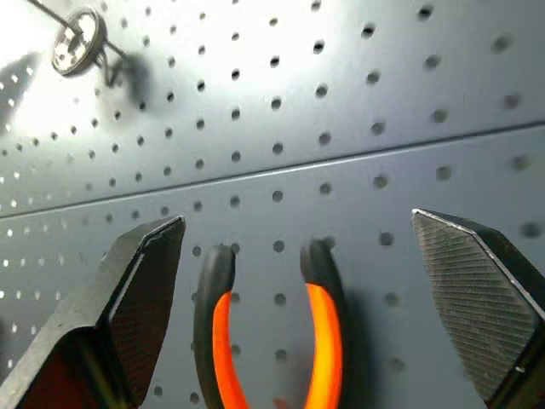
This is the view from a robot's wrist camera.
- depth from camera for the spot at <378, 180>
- About 16.3 cm
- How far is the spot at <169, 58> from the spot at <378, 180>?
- About 17.7 cm
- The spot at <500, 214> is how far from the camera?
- About 13.9 cm
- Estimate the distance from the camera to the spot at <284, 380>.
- About 16.6 cm
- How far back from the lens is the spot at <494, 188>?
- About 14.1 cm
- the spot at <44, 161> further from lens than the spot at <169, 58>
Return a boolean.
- True
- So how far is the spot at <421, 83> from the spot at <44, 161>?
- About 31.2 cm
